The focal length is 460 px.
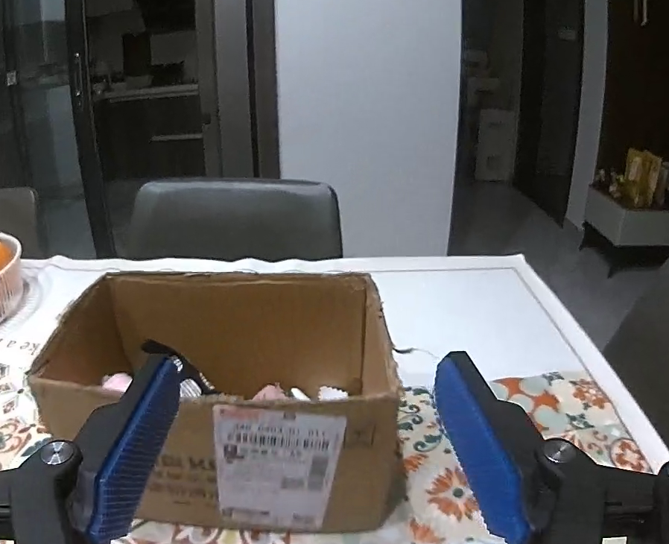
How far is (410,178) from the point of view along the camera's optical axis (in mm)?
1492

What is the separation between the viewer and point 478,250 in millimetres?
2446

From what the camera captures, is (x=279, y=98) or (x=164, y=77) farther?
(x=164, y=77)

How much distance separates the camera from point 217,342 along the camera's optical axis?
389mm

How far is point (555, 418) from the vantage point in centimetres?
41.0

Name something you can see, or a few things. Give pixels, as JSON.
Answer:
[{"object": "cardboard box", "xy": [240, 395]}]

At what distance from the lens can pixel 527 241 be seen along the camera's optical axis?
2549mm

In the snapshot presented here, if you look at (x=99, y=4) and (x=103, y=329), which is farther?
(x=99, y=4)

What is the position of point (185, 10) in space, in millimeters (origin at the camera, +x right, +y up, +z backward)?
(-1125, 1994, -2982)

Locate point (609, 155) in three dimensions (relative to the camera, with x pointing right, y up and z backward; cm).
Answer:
(155.5, 61.7, -218.5)

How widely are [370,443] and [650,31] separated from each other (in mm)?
2730

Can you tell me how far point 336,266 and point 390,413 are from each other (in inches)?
18.30

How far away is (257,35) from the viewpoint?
1275 millimetres

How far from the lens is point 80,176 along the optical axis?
1.587m

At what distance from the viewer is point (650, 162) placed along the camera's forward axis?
191.4cm

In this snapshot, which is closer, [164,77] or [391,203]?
[391,203]

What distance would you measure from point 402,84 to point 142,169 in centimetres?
260.9

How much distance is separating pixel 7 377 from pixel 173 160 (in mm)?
3123
